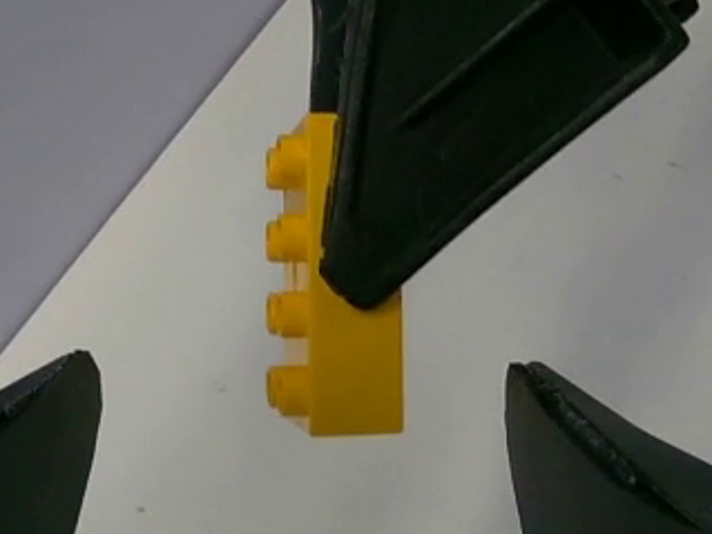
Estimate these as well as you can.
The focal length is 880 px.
Q1. Which of these is closer to the viewer: point (389, 519) or the yellow brick seen at (349, 345)?
A1. yellow brick seen at (349, 345)

Q2. the depth at point (172, 88)? (Unit: m)
A2. 0.617

Q3. Distance of the yellow brick seen at (349, 345) relative to point (338, 365)? (Unit: m)
A3. 0.004

Q4. Which sits closer to the camera, point (338, 365) or point (576, 170), in this frame?
A4. point (338, 365)

Q5. distance camera point (416, 182)
(Unit: m)
A5. 0.169

Q6. ok so point (351, 195) and point (300, 12), which one is further away from the camera in this shot
A6. point (300, 12)

Q7. How far would I have to move to get from point (300, 12) to point (351, 195) in a straight line? (Unit: m)
A7. 0.557

